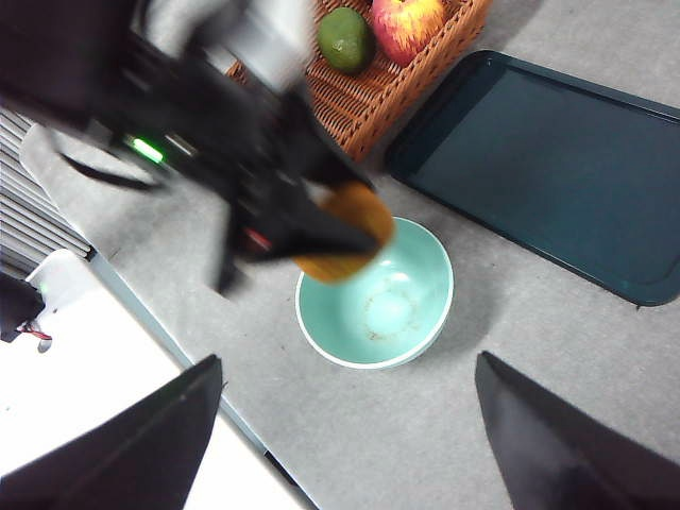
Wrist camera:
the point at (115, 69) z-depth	18.5 cm
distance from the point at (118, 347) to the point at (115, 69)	35.6 cm
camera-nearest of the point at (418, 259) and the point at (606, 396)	the point at (606, 396)
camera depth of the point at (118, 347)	47.1 cm
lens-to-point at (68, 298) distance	52.3 cm
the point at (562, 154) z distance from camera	40.4 cm
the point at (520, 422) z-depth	9.6 cm
